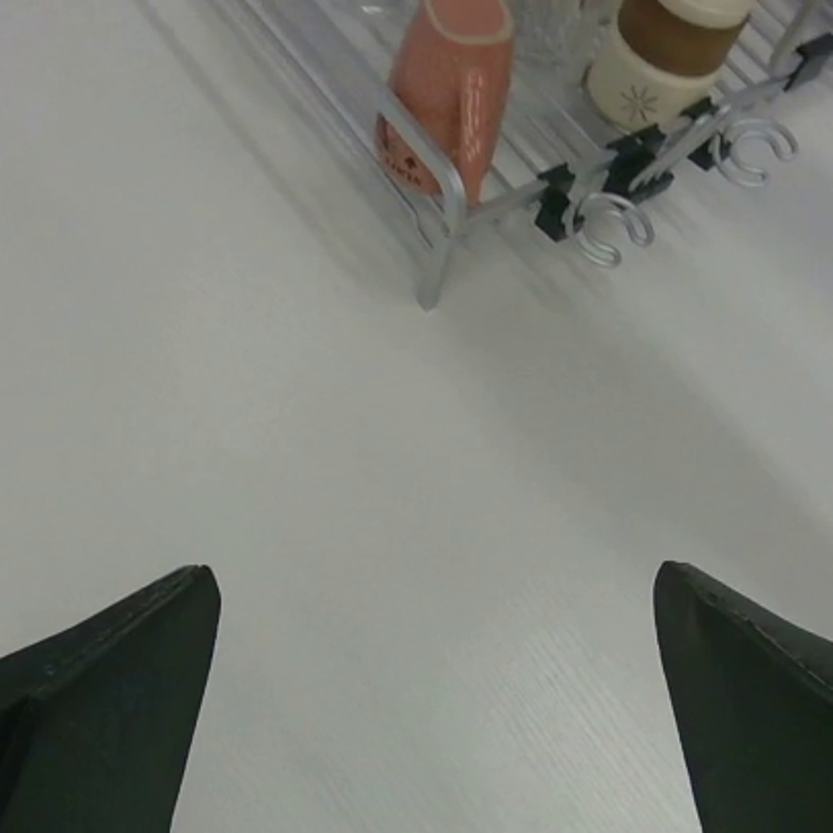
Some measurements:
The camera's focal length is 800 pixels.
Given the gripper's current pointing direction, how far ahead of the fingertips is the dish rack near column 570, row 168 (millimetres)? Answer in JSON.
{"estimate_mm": 330}
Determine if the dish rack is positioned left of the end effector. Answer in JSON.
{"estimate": false}
